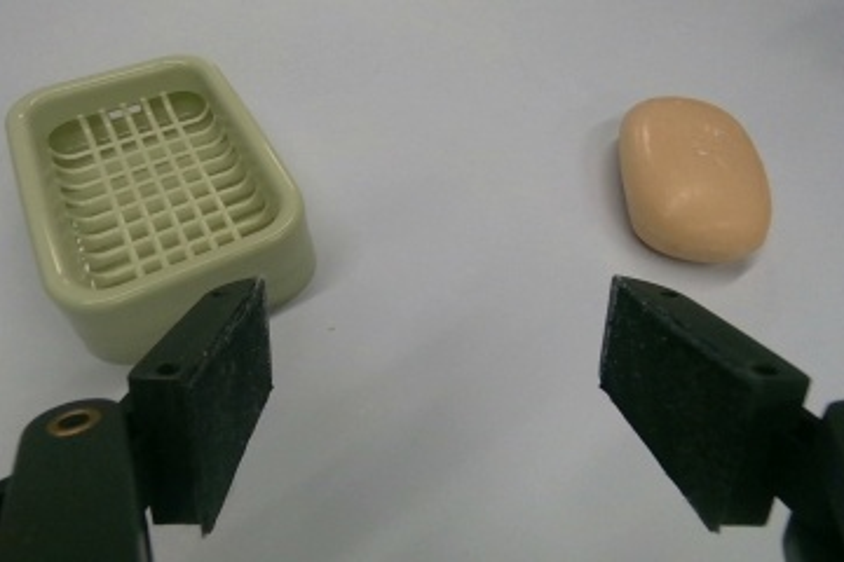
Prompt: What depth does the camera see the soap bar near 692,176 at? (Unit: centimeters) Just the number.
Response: 20.0

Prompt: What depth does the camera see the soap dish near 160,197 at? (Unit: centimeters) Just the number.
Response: 19.5

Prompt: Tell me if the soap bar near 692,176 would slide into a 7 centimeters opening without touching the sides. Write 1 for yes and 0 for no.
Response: 1

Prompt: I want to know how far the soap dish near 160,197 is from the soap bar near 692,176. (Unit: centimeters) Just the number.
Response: 20.8

